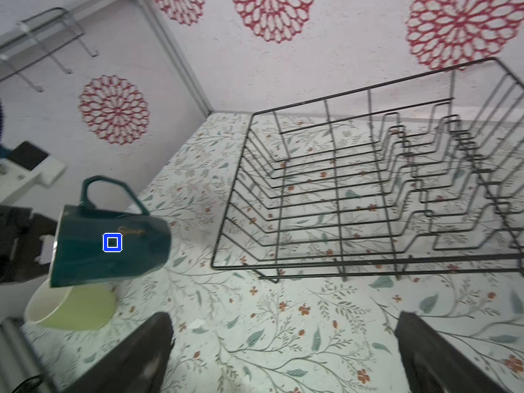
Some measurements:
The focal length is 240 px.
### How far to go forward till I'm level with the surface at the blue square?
roughly 0.148 meters

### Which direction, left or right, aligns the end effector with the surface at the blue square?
left

